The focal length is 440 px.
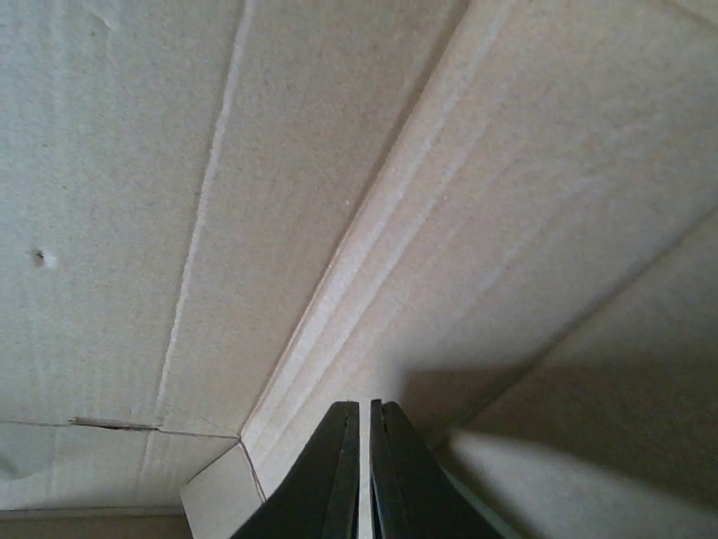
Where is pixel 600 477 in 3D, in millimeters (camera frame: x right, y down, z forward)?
(36, 31, 64)

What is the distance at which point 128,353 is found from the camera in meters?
0.118

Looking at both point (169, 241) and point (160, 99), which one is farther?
point (169, 241)

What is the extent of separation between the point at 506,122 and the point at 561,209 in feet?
0.055

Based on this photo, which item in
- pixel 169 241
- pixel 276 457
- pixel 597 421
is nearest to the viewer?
pixel 597 421

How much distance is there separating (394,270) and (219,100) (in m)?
0.047

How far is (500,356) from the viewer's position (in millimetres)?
76

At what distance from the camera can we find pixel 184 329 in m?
0.116

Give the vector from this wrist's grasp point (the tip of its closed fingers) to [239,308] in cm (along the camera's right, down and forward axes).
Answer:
(-3.2, -2.4, 1.9)

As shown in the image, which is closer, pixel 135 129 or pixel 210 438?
pixel 135 129

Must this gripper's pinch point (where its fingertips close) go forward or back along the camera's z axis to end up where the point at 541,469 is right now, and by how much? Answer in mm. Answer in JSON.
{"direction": "back", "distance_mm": 24}

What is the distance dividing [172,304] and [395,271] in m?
0.056

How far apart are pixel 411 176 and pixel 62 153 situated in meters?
0.063

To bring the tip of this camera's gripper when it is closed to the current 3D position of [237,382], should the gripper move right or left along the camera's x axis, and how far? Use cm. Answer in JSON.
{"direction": "left", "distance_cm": 4.0}

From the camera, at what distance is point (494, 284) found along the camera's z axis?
0.076 meters

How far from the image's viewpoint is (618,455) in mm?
62

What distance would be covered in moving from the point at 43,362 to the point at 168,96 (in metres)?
0.084

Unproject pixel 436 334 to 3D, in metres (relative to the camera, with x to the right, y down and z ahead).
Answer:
(0.016, 0.013, 0.086)

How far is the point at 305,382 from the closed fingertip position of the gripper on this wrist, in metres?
0.036

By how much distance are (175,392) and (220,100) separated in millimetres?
97

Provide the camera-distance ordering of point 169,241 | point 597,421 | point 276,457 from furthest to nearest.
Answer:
point 276,457 → point 169,241 → point 597,421

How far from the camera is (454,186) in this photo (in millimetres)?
79

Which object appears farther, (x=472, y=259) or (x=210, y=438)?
(x=210, y=438)

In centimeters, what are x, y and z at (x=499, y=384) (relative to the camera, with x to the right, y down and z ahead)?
(2.5, 2.0, 7.6)

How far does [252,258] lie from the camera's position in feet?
0.337

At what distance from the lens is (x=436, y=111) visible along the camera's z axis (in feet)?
0.261

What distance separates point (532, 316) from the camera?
0.071 m
